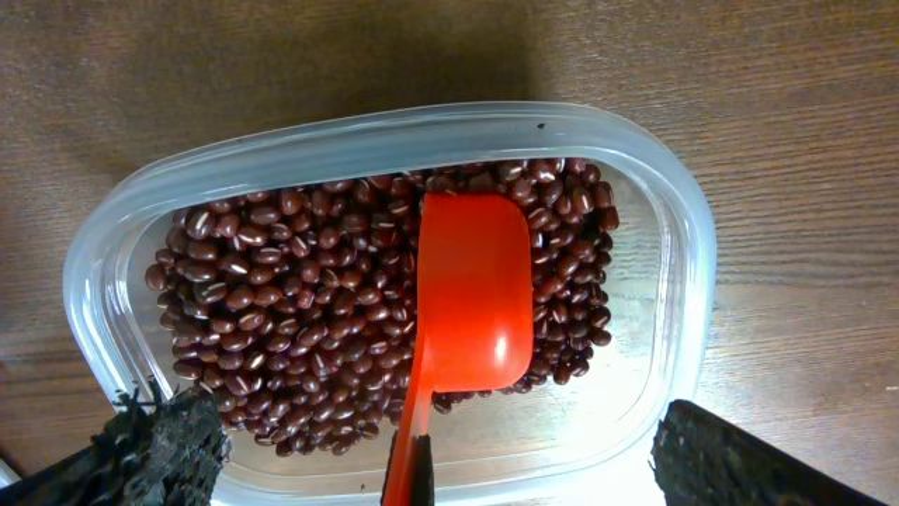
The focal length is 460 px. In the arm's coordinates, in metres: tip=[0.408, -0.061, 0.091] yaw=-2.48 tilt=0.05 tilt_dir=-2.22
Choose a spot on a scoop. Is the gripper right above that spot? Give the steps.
Scoop: at (475, 309)
Going straight down, the gripper lands at: (440, 354)
Offset right in the image ~ 0.009 m
Offset up in the image ~ 0.012 m
Image right, in the arm's axes = (cos(yaw), sin(yaw)) = (cos(-2.48), sin(-2.48)) = (-0.789, -0.614)
Image up, in the arm's axes = (-sin(yaw), cos(yaw)) = (0.614, -0.789)
Move = offset right * image right + offset up * image up = 0.009 * (-0.789, -0.614) + 0.012 * (0.614, -0.789) = (0.000, -0.015) m
Target = tip + move = (0.408, -0.061) + (0.000, -0.015) = (0.408, -0.076) m
Distance to move = sqrt(0.000**2 + (-0.015)**2) = 0.015 m
Lined up (within 0.02 m)? 0.015 < 0.02, so yes
